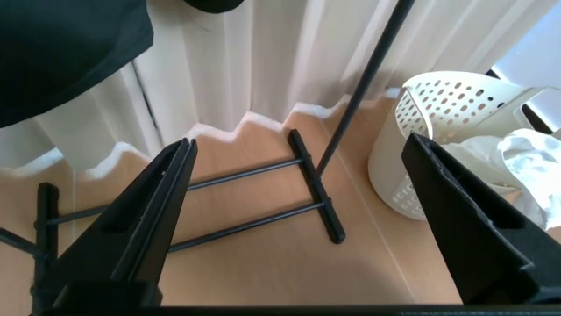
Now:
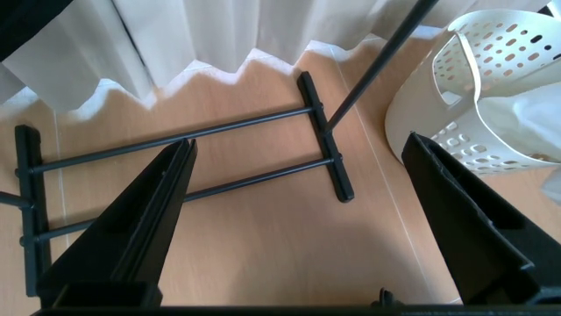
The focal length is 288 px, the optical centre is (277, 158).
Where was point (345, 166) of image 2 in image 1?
[335, 208]
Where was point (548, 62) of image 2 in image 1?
[494, 110]
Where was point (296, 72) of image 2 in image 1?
[286, 130]
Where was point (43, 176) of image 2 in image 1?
[57, 227]
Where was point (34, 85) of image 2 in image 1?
[62, 145]
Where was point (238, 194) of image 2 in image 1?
[237, 238]
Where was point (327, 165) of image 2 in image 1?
[318, 209]
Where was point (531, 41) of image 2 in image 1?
[476, 94]
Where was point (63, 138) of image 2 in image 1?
[79, 193]
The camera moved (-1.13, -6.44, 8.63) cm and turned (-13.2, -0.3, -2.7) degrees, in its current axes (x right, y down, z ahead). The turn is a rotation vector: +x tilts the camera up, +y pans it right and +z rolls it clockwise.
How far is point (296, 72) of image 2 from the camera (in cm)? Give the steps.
Same point in image 1: (286, 130)
Lens distortion: small
With the camera's turn undone = (286, 130) rotated by (13.2, 0.3, 2.7) degrees = (291, 61)
Parallax in y = 61 - 72 = -11 px
Pixels from centre = 61 - 158 = -97 px
Depth = (focal length × move down - pixels from centre × move ahead) / parallax = (288 × (-6.44) - (-97) × 8.63) / (-11) = (-1854.72 - (-837.11)) / (-11) = -1017.61 / (-11) = 92.5 cm
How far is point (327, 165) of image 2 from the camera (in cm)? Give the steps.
Same point in image 1: (318, 209)
Lens distortion: small
With the camera's turn undone = (318, 209) rotated by (13.2, 0.3, 2.7) degrees = (318, 144)
Parallax in y = 144 - 165 = -21 px
Pixels from centre = 144 - 158 = -14 px
Depth = (focal length × move down - pixels from centre × move ahead) / parallax = (288 × (-6.44) - (-14) × 8.63) / (-21) = (-1854.72 - (-120.82)) / (-21) = -1733.9 / (-21) = 82.6 cm
